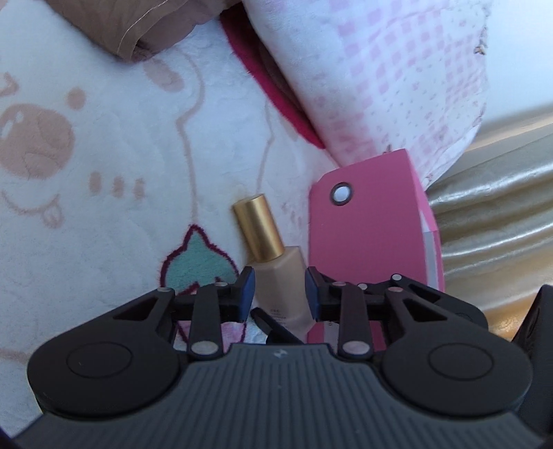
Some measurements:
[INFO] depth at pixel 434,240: 16.1 inches
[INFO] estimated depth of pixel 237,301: 3.9 inches
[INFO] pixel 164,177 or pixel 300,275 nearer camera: pixel 164,177
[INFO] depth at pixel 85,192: 3.8 inches
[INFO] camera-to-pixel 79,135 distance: 3.8 inches
